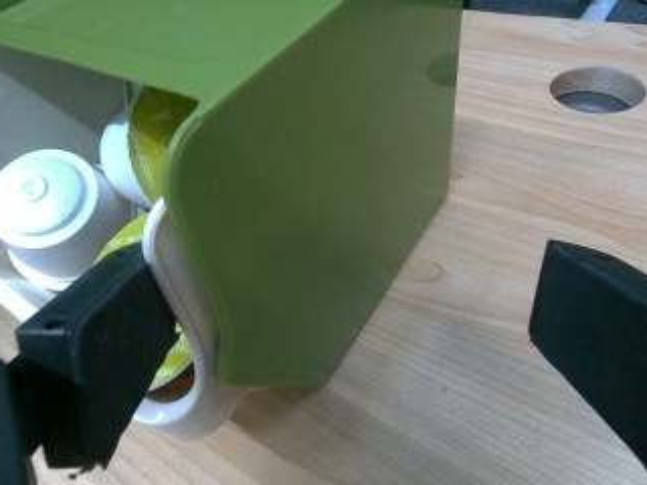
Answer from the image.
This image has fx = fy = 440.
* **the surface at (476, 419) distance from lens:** 16 centimetres.
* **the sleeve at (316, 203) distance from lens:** 12 centimetres.
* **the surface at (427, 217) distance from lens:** 21 centimetres.
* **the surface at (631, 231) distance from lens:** 20 centimetres.
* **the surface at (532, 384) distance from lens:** 16 centimetres.
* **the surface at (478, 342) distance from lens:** 18 centimetres.
